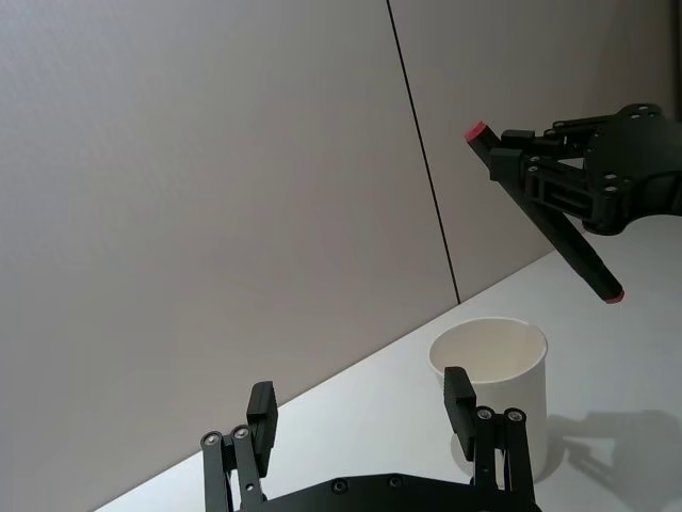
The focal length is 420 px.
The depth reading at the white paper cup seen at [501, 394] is 28.8 cm.
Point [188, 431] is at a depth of 46.9 cm.
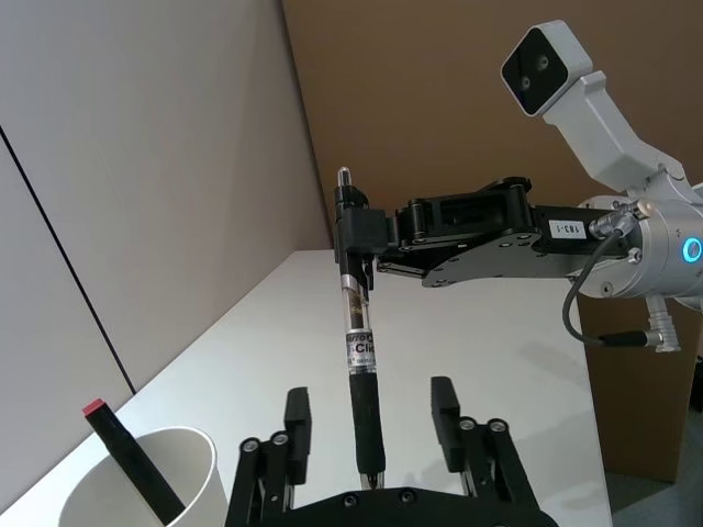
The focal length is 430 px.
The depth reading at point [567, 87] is 26.5 cm.
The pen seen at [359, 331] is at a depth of 18.6 cm.
